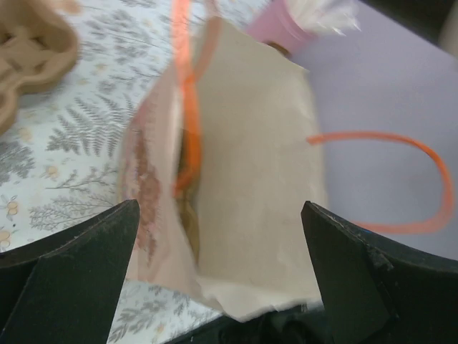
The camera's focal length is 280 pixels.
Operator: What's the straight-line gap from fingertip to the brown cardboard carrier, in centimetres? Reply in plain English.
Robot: Approximately 37.8 cm.
